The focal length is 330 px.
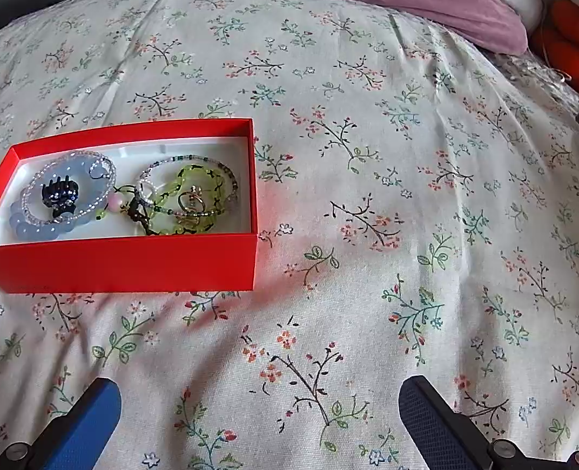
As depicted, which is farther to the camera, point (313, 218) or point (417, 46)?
point (417, 46)

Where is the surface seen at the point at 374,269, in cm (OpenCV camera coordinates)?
(5.4, 2.1, 20.5)

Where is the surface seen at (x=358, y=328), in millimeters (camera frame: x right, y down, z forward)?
(41, 53, 186)

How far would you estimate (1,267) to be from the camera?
142 millimetres

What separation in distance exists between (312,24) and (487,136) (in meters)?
0.24

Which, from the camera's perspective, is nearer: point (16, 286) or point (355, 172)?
point (16, 286)

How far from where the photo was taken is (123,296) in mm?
179

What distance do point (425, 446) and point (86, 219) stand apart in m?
0.19

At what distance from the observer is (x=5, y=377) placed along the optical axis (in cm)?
13.7

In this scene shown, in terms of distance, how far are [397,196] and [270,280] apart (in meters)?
0.12

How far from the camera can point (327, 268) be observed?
201mm

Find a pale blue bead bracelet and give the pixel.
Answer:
[44,229]

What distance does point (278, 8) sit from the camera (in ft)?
1.17

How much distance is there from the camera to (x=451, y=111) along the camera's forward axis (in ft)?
1.06

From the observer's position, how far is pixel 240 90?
29.4cm

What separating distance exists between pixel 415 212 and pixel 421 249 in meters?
0.03

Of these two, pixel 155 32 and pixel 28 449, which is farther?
pixel 155 32

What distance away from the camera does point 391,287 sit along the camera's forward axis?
7.96 inches
